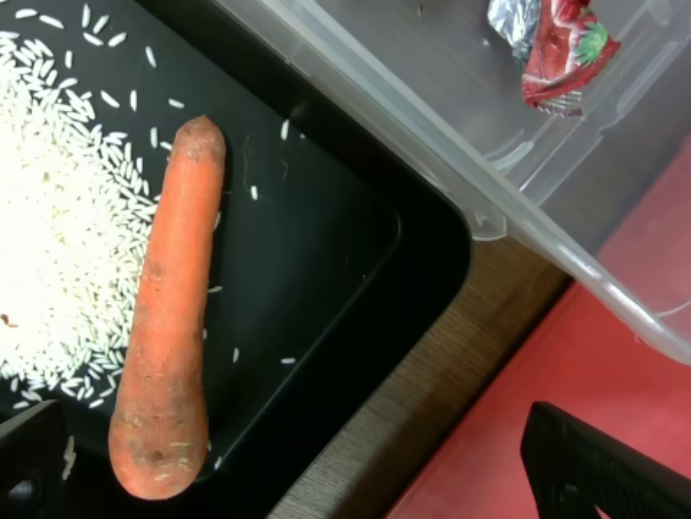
- the spot at x=485, y=69/the spot at x=455, y=454 farther from lens: the spot at x=455, y=454
- true distance the spot at x=108, y=156 to the spot at x=585, y=450: 6 inches
- distance between the spot at x=485, y=69 and the spot at x=64, y=146: 6 inches
- depth at the spot at x=418, y=35: 7 inches
- the spot at x=108, y=156 z-depth: 6 inches
- closer to camera (the spot at x=585, y=450 vs the spot at x=64, y=146): the spot at x=585, y=450
